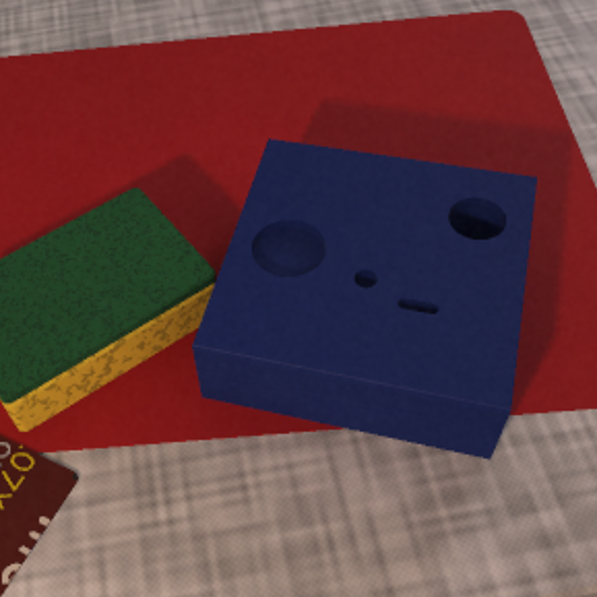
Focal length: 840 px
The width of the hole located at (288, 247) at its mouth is 3 cm.
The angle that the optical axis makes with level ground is 53 degrees.
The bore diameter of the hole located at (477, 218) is 2 cm.
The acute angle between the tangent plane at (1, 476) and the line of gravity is 90 degrees.
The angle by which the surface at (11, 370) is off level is 0 degrees.
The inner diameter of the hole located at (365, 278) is 1 cm.
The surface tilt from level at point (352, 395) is 90 degrees.
